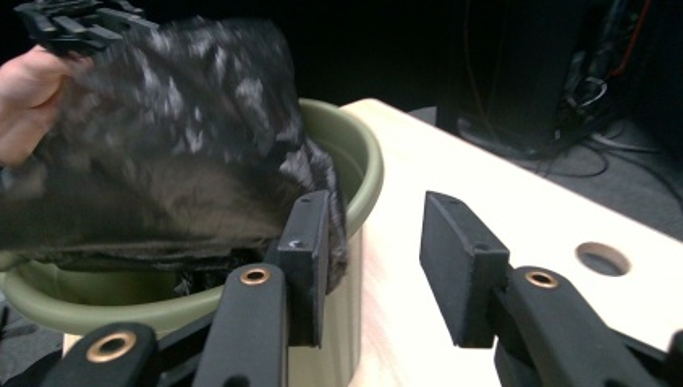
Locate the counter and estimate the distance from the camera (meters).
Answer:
(502, 193), 0.479 meters

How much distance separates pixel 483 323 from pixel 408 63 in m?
1.630

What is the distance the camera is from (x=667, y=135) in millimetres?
1567

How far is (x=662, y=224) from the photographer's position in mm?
1299

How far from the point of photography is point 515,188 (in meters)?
0.485

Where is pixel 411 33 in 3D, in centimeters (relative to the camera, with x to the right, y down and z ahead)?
(30.1, -68.6, 150.0)

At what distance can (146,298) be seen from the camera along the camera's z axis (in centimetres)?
27.3

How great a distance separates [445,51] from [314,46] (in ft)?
2.144

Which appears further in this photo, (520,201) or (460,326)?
(520,201)

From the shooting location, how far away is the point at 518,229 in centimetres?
42.3

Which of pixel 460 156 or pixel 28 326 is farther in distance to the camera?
pixel 28 326

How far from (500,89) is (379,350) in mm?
1583

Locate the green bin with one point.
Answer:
(360, 170)

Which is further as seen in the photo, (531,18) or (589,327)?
(531,18)

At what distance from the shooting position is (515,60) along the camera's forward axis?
4.913 ft

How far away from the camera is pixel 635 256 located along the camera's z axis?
37.4 centimetres

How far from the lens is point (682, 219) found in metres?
1.310

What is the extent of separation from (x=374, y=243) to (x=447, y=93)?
1452 mm

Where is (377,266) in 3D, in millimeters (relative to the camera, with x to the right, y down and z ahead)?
(41, 82, 398)
